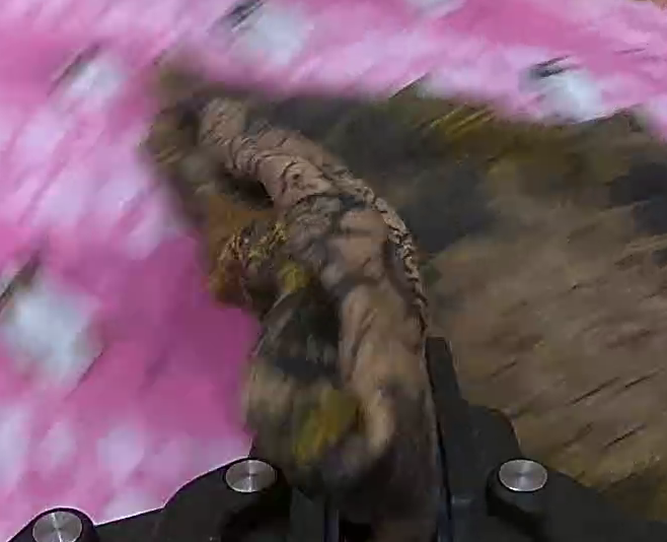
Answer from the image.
The z-distance from the camera to point [297, 444] is 8.7 cm.
Of point [16, 403] and point [511, 18], the camera is farther from point [511, 18].
From the look of it, point [32, 32] is 29.1 cm from the camera.
From where the picture was taken, point [429, 462] is about 8.5 cm away.
